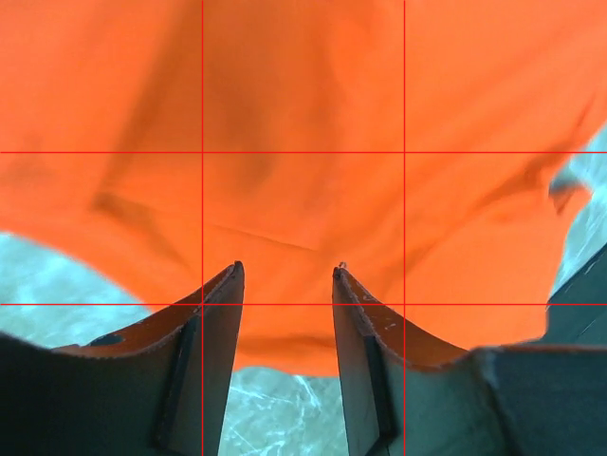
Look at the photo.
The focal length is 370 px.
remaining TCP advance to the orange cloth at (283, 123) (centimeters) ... 10
